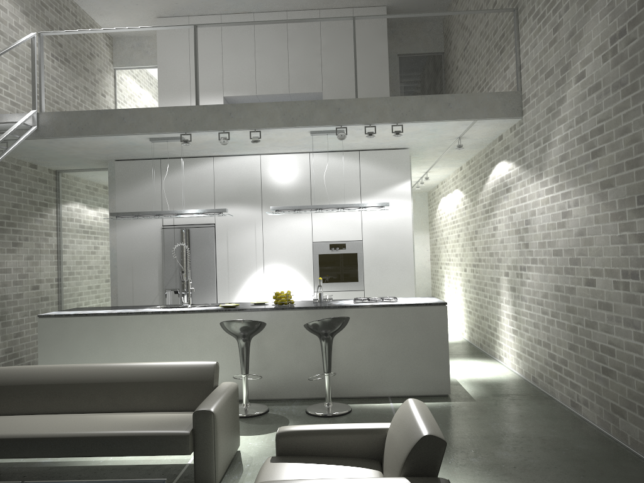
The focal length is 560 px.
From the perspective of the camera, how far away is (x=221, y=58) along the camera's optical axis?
1014 cm

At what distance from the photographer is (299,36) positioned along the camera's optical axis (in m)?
10.1

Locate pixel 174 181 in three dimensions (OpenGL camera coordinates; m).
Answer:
(-2.10, 0.86, -7.95)

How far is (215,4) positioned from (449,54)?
4.30m

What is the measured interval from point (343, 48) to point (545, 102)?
5274 millimetres

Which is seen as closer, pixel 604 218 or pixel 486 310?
pixel 604 218

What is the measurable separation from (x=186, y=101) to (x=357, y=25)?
3.39m

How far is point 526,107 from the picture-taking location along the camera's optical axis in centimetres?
616

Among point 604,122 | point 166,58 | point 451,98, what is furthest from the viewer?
point 166,58

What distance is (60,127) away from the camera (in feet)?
21.3

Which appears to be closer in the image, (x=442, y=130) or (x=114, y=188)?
(x=442, y=130)

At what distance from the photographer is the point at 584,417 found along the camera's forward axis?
4.88m

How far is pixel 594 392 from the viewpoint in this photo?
15.4 feet

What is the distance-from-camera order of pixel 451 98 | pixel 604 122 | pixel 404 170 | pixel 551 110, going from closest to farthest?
pixel 604 122
pixel 551 110
pixel 451 98
pixel 404 170

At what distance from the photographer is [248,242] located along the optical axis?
7873mm

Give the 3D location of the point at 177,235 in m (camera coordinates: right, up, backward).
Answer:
(-2.05, 0.08, -7.88)

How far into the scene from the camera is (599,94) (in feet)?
14.5

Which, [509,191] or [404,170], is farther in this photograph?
[404,170]

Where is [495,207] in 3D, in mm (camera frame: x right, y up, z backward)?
(2344, 453, -7517)

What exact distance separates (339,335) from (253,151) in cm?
313

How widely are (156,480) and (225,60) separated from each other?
27.7ft

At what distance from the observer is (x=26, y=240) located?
25.6ft

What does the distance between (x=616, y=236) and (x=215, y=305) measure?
4.41 metres
